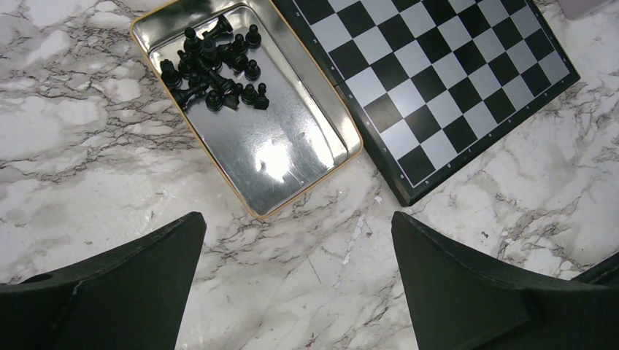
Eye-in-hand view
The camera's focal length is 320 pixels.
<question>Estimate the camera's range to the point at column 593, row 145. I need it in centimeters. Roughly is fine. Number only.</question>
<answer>39</answer>
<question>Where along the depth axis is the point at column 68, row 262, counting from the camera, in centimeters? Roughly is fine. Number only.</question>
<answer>27</answer>
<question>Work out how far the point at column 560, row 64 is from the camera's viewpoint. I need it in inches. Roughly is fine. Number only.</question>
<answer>15</answer>
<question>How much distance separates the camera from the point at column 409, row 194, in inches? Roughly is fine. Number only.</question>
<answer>13</answer>
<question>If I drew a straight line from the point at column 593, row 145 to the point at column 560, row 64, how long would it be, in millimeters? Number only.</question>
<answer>113</answer>
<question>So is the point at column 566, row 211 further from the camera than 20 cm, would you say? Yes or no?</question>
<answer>yes</answer>
